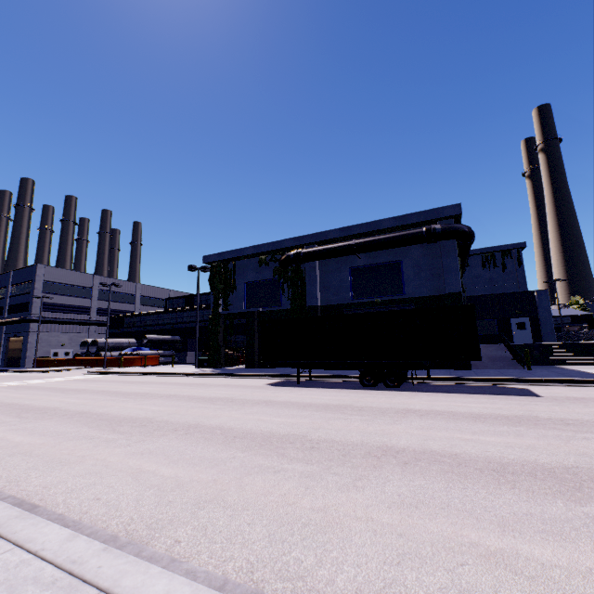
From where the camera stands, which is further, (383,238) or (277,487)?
(383,238)

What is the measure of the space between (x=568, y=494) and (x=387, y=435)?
10.3 feet

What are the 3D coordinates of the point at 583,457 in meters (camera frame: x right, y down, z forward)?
(4.89, 2.74, 5.07)

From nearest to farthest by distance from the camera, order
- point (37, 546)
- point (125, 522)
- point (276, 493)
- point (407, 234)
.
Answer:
point (37, 546) < point (125, 522) < point (276, 493) < point (407, 234)

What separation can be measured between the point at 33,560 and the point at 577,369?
76.1 ft

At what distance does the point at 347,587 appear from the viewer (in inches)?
97.5

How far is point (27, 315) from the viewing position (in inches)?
1719

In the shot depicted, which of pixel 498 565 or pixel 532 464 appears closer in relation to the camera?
pixel 498 565

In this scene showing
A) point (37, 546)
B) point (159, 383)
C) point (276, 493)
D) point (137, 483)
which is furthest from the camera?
point (159, 383)

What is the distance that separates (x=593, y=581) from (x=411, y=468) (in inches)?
96.9

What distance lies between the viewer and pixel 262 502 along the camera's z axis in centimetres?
388

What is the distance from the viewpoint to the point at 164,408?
1031 cm

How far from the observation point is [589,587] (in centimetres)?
241

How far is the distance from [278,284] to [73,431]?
63.3 ft

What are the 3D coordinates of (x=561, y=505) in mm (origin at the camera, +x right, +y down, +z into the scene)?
(3227, 2538, 3617)

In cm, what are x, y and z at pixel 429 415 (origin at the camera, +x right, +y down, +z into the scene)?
(371, 332, 832)

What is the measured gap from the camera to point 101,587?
219 centimetres

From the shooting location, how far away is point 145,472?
4934mm

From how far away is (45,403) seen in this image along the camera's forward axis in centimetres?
1218

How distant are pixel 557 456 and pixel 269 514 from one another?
5.09 meters

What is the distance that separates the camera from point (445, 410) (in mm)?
8828

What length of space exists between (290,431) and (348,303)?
16482 mm

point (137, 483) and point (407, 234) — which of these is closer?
point (137, 483)
